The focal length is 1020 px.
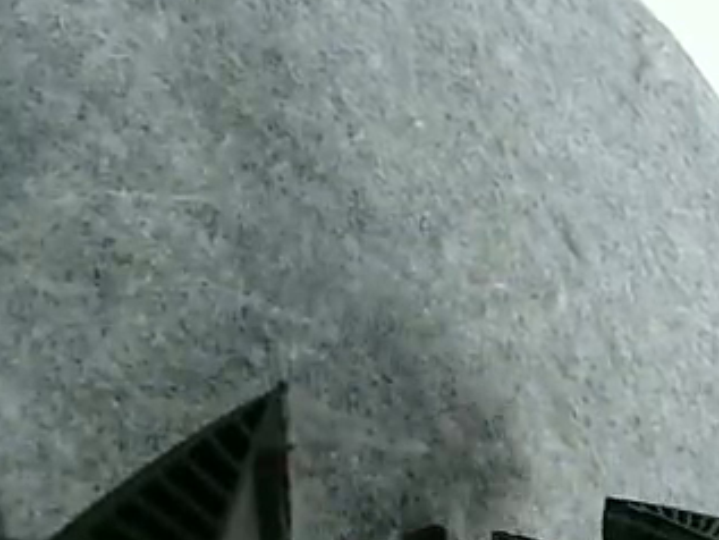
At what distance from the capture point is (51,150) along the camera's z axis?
0.211 metres

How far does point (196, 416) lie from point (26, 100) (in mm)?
74

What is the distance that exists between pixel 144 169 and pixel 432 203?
0.328ft

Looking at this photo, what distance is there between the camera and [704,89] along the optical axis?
0.475 meters

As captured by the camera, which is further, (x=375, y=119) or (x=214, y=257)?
(x=375, y=119)

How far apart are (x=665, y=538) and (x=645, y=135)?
0.727ft

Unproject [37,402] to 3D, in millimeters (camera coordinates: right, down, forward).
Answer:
(-60, 25, 188)

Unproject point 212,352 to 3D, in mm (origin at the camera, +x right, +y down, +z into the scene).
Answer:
(-32, 18, 221)

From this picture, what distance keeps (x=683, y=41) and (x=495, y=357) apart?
0.231 meters

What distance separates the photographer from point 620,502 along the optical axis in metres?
0.254

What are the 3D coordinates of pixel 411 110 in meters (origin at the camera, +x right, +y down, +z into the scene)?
(0.016, -0.048, 0.309)

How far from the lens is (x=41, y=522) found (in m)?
0.180

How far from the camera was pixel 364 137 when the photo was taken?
0.288 metres

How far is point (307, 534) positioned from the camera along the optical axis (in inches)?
8.73

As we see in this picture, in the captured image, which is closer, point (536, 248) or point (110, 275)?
point (110, 275)

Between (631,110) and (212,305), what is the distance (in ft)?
0.817

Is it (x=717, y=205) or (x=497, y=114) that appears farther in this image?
(x=717, y=205)

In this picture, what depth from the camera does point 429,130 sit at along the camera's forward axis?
0.312m

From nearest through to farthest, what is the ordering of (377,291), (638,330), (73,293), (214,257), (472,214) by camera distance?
(73,293)
(214,257)
(377,291)
(472,214)
(638,330)

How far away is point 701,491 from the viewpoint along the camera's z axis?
34.5 cm

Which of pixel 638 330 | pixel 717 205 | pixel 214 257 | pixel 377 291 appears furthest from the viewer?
pixel 717 205

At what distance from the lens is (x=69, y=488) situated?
0.186 metres
